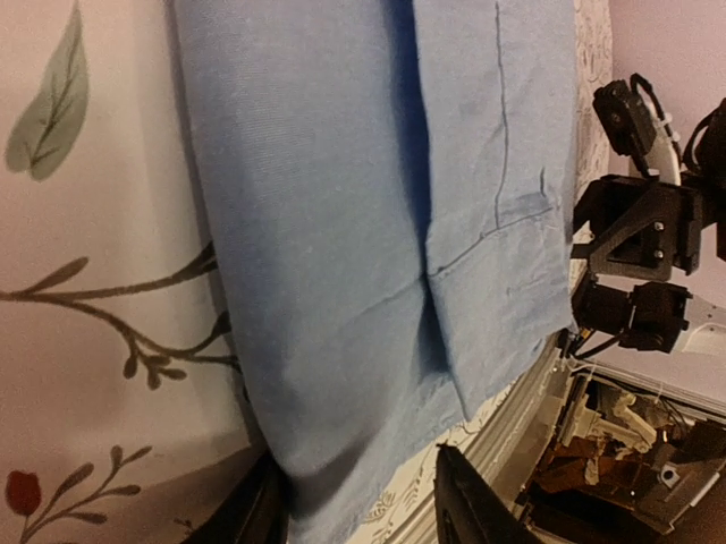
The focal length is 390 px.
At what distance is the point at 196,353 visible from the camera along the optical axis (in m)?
0.070

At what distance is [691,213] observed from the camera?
0.659 feet

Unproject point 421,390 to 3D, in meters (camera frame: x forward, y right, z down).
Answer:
(0.131, 0.022, 0.044)

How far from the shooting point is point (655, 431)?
3.107 feet

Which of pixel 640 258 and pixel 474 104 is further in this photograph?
pixel 640 258

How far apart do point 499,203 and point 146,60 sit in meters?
0.110

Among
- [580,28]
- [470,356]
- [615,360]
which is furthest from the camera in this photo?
[615,360]

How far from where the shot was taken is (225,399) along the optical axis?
0.078 meters

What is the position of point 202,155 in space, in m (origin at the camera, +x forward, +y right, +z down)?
(0.059, -0.026, -0.018)

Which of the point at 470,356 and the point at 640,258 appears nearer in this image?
the point at 470,356

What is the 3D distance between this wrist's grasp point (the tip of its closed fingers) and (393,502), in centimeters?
9.3

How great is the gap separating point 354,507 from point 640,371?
0.773m

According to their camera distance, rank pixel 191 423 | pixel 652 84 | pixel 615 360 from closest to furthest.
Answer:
1. pixel 191 423
2. pixel 652 84
3. pixel 615 360

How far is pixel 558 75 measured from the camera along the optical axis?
139 millimetres

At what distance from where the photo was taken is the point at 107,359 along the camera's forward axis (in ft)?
0.184

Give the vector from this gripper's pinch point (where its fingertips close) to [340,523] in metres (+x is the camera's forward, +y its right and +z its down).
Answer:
(0.012, -0.006, 0.031)

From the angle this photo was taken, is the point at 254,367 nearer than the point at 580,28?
Yes

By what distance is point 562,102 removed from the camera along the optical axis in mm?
144

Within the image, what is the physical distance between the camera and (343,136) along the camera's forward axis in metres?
0.074

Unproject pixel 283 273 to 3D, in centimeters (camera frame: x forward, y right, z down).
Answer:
(7.1, -1.4, 0.1)

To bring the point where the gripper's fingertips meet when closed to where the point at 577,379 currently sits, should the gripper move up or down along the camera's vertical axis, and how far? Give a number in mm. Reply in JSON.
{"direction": "down", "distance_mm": 226}

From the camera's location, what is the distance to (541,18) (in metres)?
0.124

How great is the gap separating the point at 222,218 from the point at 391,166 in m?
0.042

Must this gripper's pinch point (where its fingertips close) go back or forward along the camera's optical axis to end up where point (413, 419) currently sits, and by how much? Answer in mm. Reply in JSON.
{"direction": "forward", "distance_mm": 41}

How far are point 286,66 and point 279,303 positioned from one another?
44 mm

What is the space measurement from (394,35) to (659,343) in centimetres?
48.8

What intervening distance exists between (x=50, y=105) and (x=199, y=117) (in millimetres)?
25
